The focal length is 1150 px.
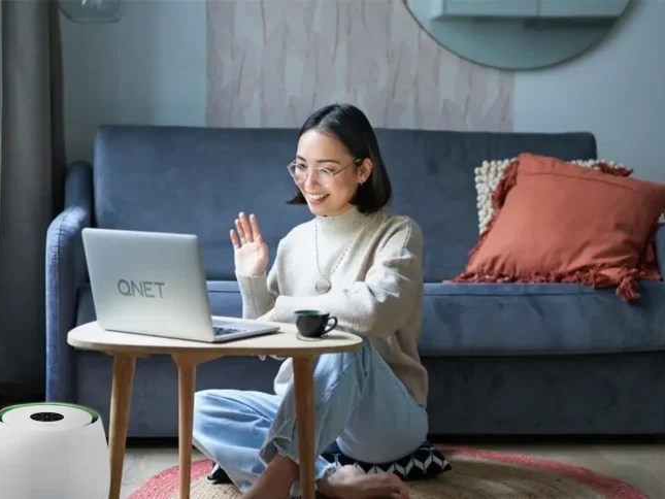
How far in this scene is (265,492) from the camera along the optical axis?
2.15 meters

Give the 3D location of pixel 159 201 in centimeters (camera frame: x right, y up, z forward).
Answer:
(-51, 14, 341)

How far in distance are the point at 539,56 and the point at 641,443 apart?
1.44m

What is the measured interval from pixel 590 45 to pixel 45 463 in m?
2.72

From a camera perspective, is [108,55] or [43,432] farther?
[108,55]

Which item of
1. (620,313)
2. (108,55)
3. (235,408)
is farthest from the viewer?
(108,55)

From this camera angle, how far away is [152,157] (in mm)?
3454

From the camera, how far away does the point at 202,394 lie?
2.49 meters

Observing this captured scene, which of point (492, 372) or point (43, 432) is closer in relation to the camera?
point (43, 432)

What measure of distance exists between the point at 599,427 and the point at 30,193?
1.73 meters

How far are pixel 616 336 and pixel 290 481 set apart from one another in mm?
1143

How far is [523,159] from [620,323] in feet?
2.29

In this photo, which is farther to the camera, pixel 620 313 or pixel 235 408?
pixel 620 313

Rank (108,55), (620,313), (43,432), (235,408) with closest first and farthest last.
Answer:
1. (43,432)
2. (235,408)
3. (620,313)
4. (108,55)

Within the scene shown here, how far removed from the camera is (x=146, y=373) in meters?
2.88

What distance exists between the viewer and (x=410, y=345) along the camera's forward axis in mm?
2446

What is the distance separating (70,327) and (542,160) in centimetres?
146

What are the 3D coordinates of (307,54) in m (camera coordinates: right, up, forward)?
(-0.08, 0.65, 3.83)

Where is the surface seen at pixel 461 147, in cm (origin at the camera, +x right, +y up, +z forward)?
(40, 32, 358)

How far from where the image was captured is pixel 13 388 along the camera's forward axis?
336 cm

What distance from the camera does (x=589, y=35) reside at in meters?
3.92

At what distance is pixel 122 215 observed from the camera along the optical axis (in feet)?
11.1

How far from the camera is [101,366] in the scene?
9.44 feet
